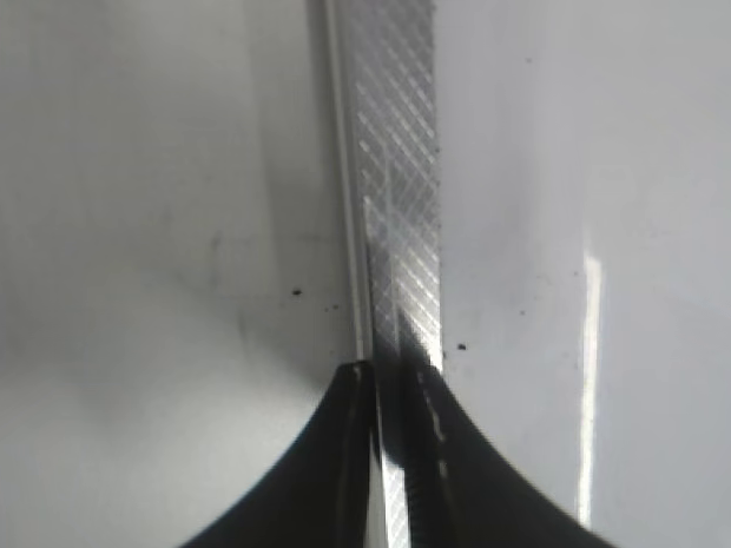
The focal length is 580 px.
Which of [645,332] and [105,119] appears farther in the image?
[645,332]

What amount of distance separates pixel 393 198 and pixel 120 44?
0.171 ft

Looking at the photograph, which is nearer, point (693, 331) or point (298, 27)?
point (298, 27)

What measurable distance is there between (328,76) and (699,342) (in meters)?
0.11

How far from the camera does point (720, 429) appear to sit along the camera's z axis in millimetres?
156

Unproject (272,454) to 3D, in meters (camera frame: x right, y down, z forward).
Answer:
(-0.020, 0.039, 0.127)

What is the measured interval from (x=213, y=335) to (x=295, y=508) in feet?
0.16

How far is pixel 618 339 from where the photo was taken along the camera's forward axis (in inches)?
5.38

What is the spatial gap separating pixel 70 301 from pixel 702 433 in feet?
0.51

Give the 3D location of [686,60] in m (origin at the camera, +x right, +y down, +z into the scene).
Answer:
(0.065, -0.044, 0.118)

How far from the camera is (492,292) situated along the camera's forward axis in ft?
0.41

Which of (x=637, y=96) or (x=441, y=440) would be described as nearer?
(x=441, y=440)

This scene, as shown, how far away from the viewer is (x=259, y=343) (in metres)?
0.12

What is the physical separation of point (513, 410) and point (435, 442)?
0.05 m

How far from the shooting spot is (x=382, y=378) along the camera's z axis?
0.381 feet

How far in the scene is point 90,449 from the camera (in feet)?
0.38

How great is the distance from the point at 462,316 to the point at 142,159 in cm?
7.0

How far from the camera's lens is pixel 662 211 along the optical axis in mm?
128

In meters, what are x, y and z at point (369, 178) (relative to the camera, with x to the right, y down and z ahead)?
(0.001, -0.017, 0.104)

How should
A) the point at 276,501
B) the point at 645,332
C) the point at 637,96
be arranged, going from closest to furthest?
the point at 276,501, the point at 637,96, the point at 645,332

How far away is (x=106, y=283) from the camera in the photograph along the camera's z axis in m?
0.11

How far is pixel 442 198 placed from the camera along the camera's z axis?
11.3 cm

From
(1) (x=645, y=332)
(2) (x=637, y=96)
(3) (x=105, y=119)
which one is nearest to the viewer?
(3) (x=105, y=119)
